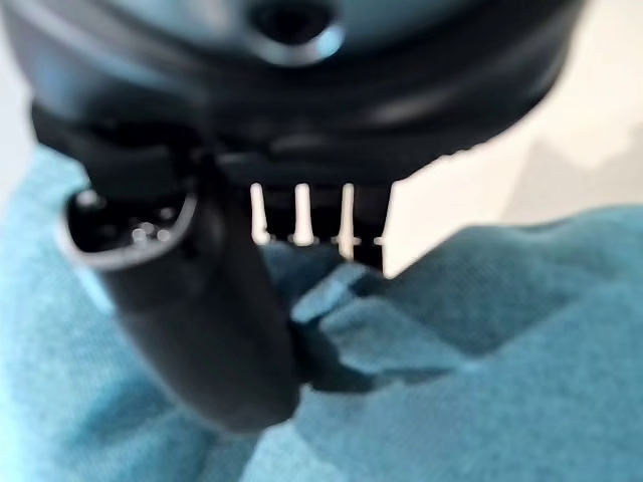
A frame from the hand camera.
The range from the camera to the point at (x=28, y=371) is 0.118 m.
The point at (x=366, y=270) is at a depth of 0.118 m.
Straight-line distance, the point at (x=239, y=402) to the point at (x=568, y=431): 0.101 m.
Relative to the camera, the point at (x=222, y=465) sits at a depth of 0.117 m.
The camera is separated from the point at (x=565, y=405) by 0.094 m.
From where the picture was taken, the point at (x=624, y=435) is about 0.085 m away.
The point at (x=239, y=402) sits 0.093 m from the camera.
